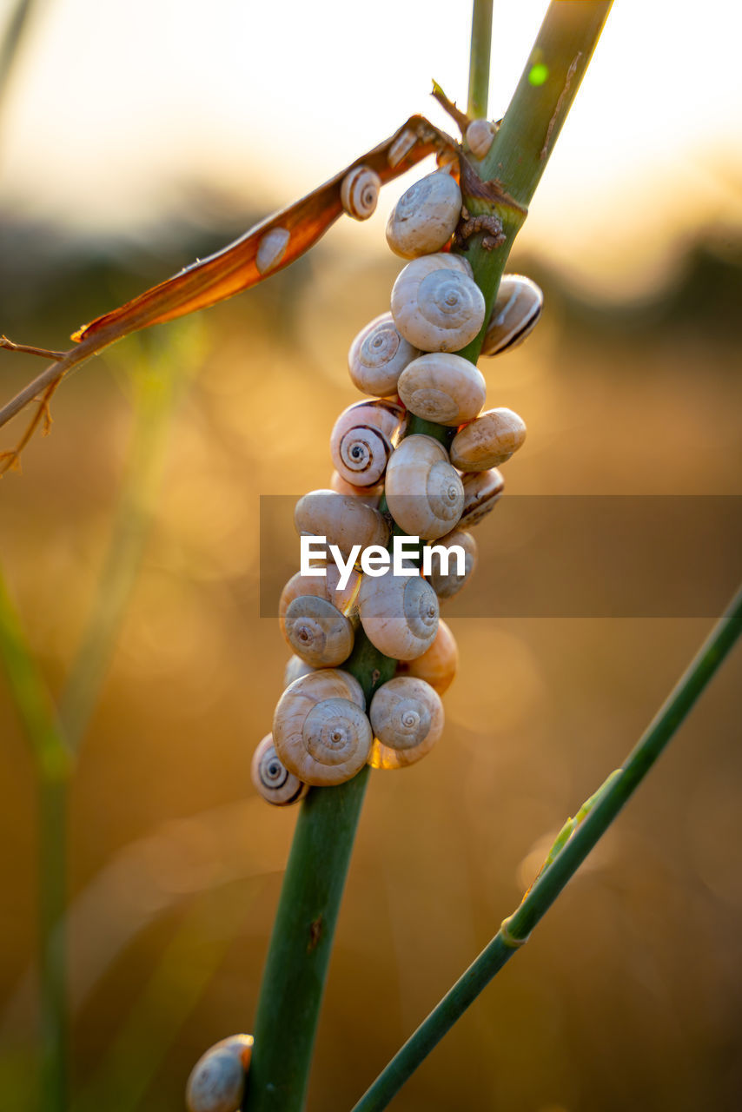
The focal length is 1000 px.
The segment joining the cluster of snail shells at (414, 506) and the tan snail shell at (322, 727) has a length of 3.1cm.
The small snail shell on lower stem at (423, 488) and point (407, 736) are 3.4cm apart.
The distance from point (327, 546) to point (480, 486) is 2.3cm.
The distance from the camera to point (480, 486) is 14.0cm.
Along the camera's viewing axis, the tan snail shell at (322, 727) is 12.9cm out.
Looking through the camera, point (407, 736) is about 13.4cm away.
